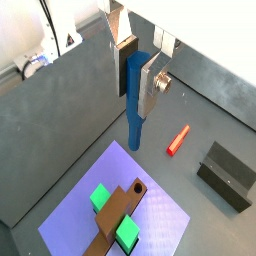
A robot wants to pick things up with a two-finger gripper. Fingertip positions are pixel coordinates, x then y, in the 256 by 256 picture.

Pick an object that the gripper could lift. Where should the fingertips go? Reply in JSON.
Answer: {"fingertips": [[172, 135], [184, 146]]}

